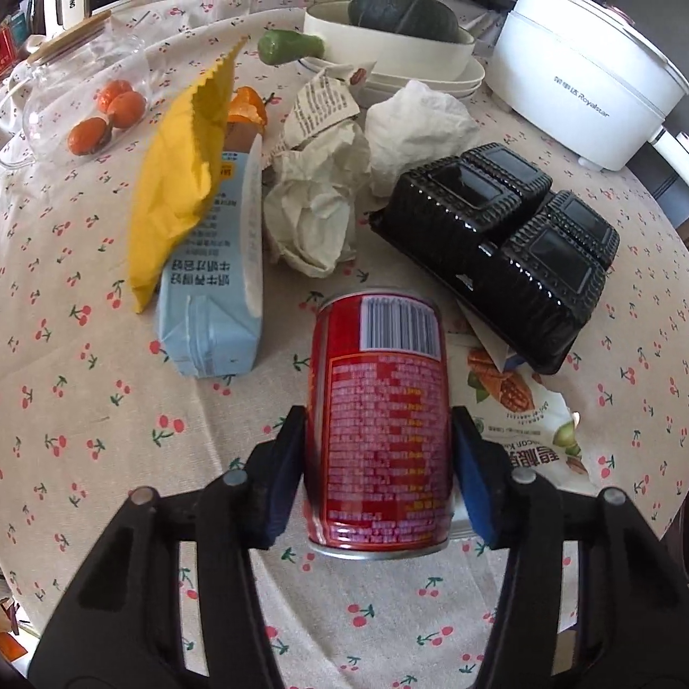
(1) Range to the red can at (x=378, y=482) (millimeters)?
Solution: Around 83 mm
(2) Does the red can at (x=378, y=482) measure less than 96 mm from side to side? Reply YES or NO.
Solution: YES
